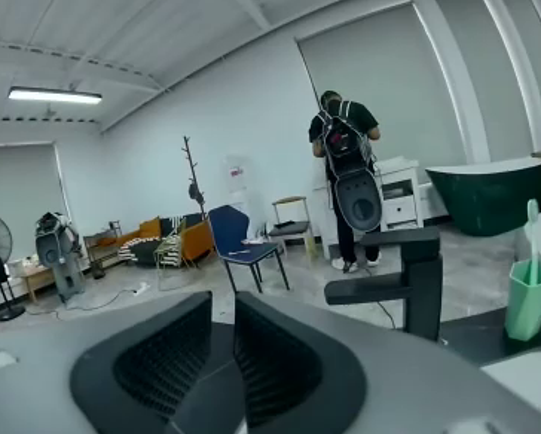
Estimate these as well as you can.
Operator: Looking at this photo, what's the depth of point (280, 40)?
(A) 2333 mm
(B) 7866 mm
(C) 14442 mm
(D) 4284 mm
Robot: A
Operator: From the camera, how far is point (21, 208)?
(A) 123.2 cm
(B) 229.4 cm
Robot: B
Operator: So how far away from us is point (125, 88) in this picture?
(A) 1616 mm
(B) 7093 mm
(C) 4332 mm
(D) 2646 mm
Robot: D
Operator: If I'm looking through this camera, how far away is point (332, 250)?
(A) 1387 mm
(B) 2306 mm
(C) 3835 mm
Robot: B
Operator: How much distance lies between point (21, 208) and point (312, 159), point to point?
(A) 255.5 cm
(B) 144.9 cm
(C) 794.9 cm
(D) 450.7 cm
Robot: D
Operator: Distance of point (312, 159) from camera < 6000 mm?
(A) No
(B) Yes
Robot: B
